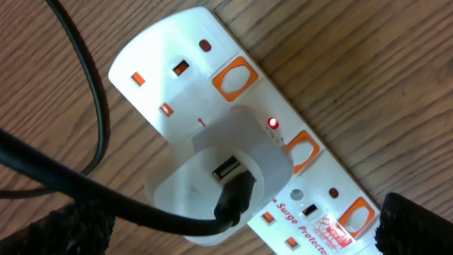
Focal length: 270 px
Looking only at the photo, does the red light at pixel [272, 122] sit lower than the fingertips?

No.

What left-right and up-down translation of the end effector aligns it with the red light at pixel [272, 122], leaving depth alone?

1.2 centimeters right, then 0.2 centimeters up.

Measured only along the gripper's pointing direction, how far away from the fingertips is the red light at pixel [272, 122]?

About 5.8 centimeters.

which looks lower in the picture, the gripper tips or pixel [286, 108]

The gripper tips.

